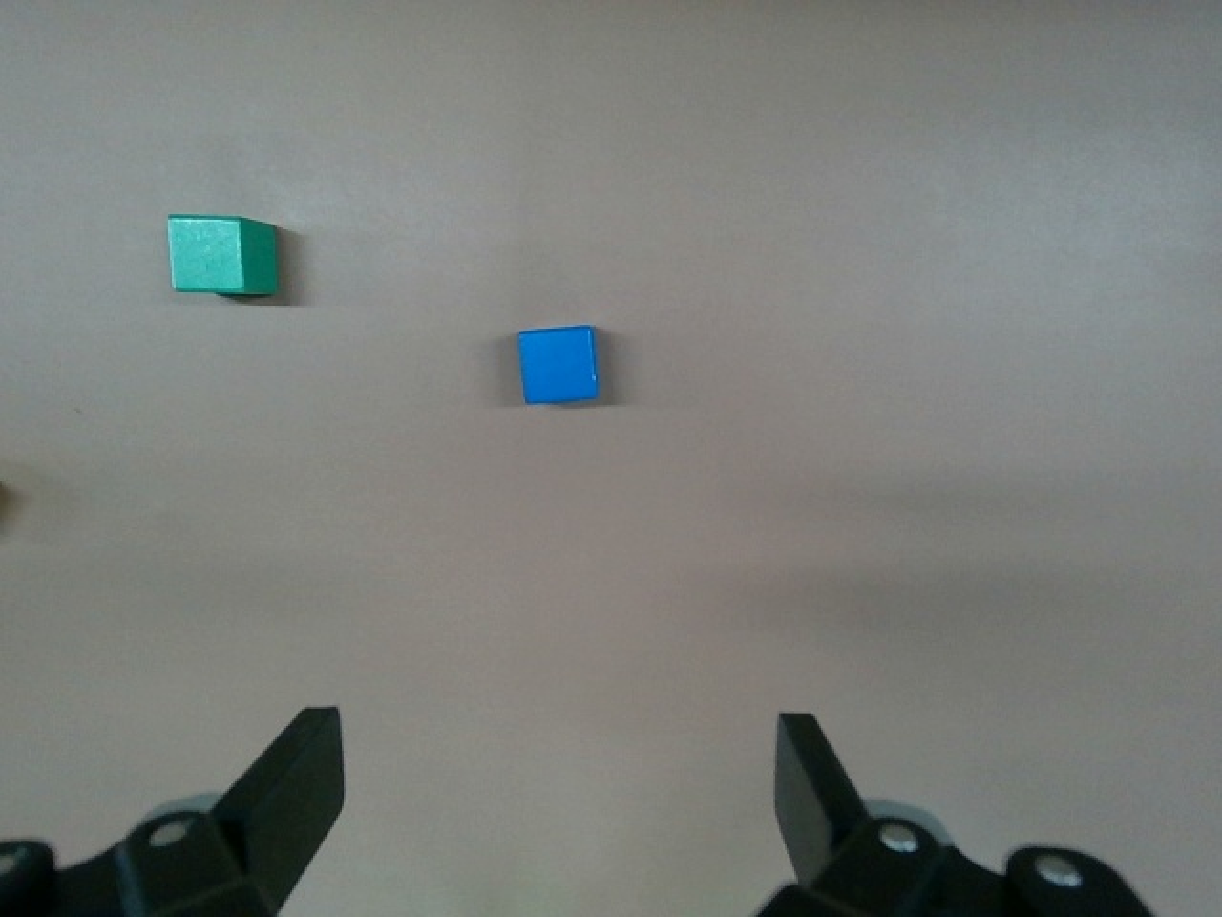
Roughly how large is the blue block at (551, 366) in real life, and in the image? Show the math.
Real size ≈ 5.5 cm
Opposite edges: (520, 370), (600, 362)
Size in the image = sqrt((600 - 520)^2 + (370 - 362)^2) = 80 px
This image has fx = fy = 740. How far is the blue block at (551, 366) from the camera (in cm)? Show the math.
Distance from the camera = focal length * real size / size in the image = 740 * 5.5 / 80 = 50.9 cm
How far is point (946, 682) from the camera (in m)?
0.60
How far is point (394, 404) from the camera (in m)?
0.56
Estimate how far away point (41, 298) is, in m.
0.54
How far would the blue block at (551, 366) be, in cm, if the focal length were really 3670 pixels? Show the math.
Distance from the camera = focal length * real size / size in the image = 3670 * 5.5 / 80 = 252.3 cm
